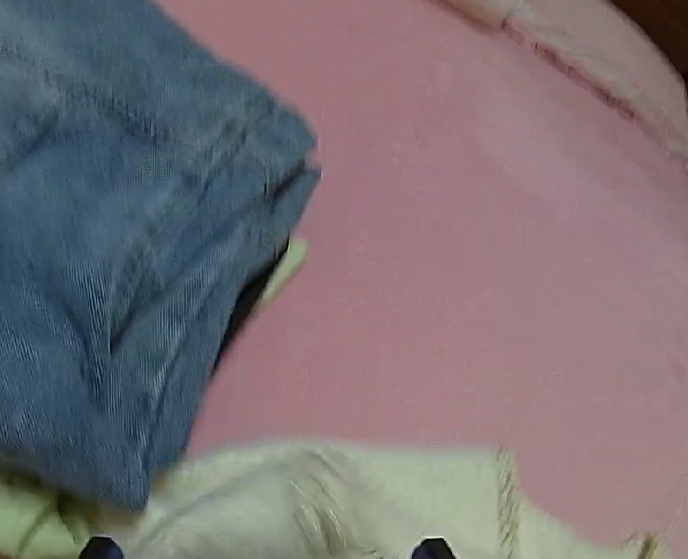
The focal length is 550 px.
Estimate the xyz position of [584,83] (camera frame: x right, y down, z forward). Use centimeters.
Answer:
(55.3, -47.2, 112.1)

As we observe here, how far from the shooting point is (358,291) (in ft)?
1.15

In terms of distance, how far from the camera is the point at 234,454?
0.23 metres

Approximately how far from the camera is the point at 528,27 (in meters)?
1.08

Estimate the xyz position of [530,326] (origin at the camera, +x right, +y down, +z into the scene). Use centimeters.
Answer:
(15.1, 3.2, 42.6)

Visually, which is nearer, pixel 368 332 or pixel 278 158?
pixel 278 158

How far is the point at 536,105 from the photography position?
2.640 feet

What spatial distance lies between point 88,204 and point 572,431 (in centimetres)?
35.3

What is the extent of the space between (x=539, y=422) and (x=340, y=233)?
0.19 m

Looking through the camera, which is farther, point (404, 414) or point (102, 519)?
point (404, 414)

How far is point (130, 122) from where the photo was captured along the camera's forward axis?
24.3cm

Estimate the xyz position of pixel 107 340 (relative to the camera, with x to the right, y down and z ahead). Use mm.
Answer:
(-76, 18, 166)

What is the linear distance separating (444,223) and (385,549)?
0.28 m

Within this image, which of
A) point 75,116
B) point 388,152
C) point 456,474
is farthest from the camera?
point 388,152

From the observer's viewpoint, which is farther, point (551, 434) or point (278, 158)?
point (551, 434)

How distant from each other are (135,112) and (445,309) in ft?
0.79

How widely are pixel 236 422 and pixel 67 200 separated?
131 mm

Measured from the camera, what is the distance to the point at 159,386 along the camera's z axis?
17.3 centimetres

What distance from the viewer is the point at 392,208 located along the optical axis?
428mm

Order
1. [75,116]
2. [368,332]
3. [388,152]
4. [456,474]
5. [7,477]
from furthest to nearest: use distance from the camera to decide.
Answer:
1. [388,152]
2. [368,332]
3. [456,474]
4. [75,116]
5. [7,477]

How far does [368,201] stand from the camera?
419 mm

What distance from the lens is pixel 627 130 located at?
1074 mm

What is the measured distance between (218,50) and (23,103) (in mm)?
287
